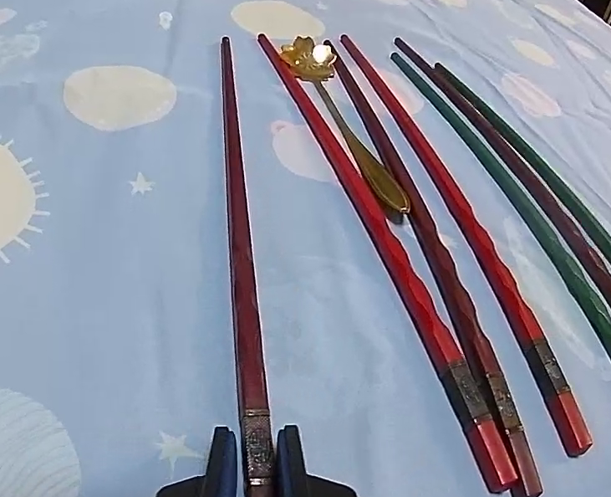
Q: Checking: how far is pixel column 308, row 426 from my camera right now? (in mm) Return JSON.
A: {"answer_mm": 129}
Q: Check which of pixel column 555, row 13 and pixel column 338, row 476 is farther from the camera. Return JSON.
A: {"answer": "pixel column 555, row 13"}
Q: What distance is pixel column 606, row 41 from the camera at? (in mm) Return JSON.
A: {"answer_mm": 434}
